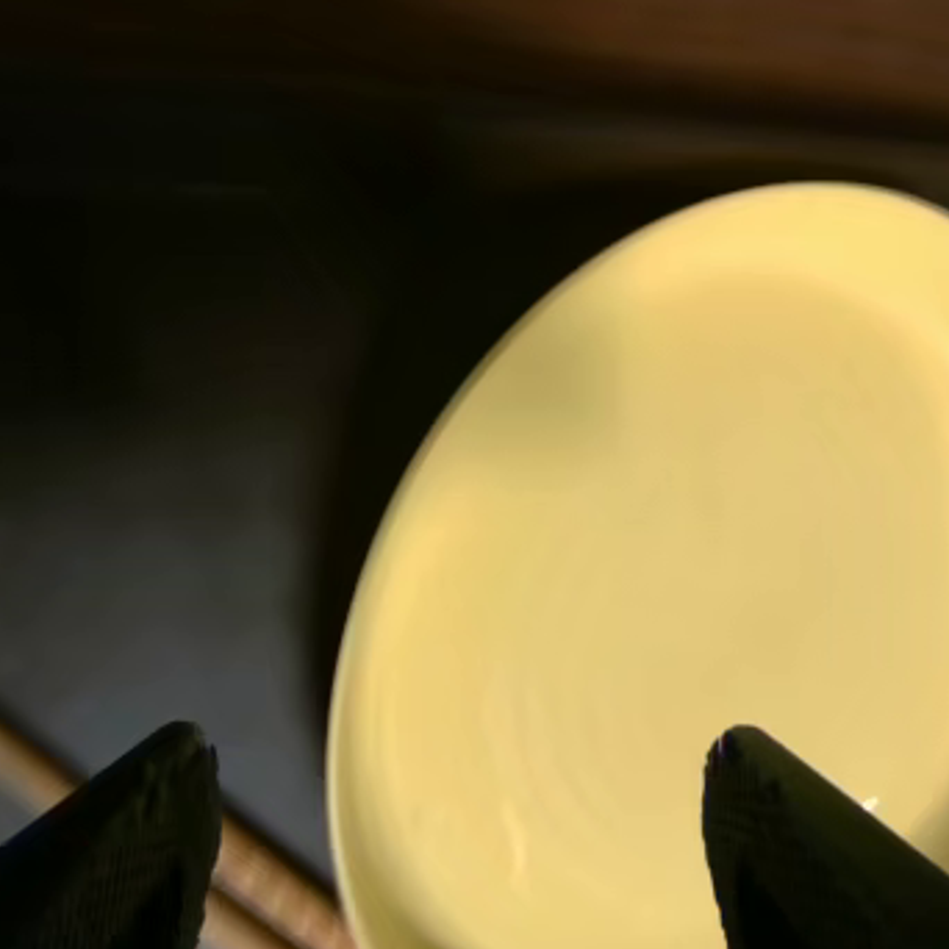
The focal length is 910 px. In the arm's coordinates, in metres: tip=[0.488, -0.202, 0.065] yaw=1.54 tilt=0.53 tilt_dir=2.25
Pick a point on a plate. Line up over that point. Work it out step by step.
Plate: pixel (756, 511)
Spot straight below the gripper: (292, 614)
Offset right in the picture ≈ 0.098 m
Offset up in the picture ≈ 0.012 m
Picture right, in the arm's axes = (cos(yaw), sin(yaw)) = (cos(1.54), sin(1.54)) = (0.031, 1.000)
Picture up, in the arm's axes = (-sin(yaw), cos(yaw)) = (-1.000, 0.031)
Move = offset right · picture right + offset up · picture up = 0.098 · (0.031, 1.000) + 0.012 · (-1.000, 0.031) = (-0.009, 0.098) m
Goal = tip + move = (0.488, -0.202) + (-0.009, 0.098) = (0.479, -0.104) m
Length of the move = √((-0.009)² + 0.098²) = 0.098 m
Lined up to begin with (within 0.02 m)? 0.098 ≥ 0.02, so no
